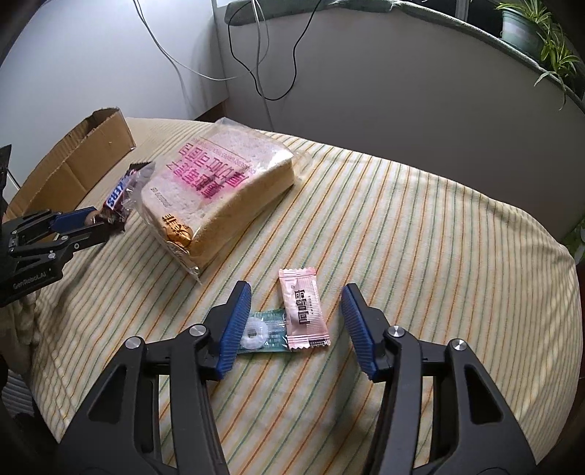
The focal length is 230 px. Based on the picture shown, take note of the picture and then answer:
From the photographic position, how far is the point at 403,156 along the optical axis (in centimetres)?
48.7

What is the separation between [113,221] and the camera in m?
0.154

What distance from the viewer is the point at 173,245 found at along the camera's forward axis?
115 mm

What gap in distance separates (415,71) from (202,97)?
54.8 centimetres

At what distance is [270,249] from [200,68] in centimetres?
60.1

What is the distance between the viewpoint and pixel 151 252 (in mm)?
147

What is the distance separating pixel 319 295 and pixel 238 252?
0.059 meters

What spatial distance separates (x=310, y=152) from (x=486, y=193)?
0.520 metres

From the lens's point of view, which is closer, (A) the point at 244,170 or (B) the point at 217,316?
(B) the point at 217,316

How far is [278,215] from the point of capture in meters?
0.161

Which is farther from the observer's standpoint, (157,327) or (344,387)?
(157,327)

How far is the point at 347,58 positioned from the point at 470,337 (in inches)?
20.20

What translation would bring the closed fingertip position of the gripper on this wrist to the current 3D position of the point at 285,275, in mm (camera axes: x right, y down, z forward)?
(-6, -10, 2)

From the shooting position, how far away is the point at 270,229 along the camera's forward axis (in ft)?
0.507

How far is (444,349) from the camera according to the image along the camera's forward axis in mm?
65

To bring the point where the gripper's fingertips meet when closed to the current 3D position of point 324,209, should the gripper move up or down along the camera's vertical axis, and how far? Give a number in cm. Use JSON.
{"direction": "up", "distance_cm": 5.2}

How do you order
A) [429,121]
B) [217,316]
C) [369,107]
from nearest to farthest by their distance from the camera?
[217,316], [429,121], [369,107]

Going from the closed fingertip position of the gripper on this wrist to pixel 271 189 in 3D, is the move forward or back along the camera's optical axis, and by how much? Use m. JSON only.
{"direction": "forward", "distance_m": 0.027}

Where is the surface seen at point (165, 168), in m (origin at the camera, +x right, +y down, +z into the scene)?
(-0.100, -0.049, 0.151)

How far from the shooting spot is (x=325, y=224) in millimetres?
153

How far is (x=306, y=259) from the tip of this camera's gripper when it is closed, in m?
0.022

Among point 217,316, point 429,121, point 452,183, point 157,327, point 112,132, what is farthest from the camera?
point 429,121

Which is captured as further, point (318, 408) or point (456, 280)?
point (456, 280)

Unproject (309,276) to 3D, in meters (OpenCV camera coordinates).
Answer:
(0.009, 0.026, 0.131)

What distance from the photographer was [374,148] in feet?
1.690

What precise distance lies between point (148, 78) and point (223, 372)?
58.0 cm

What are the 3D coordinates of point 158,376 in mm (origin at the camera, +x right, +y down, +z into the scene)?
(-53, 57, 62)
